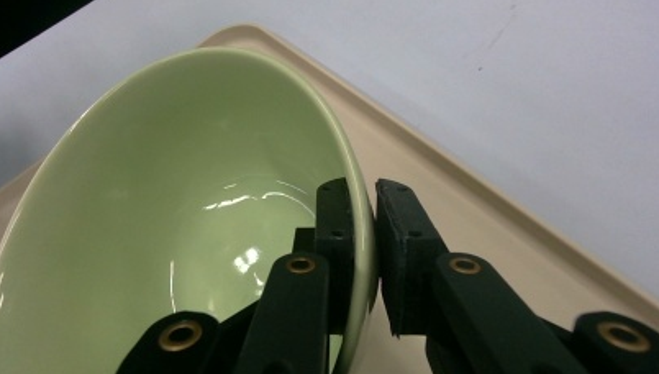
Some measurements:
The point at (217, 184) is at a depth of 137 millimetres.
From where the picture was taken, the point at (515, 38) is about 230 millimetres away.
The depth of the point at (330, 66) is 253 millimetres.
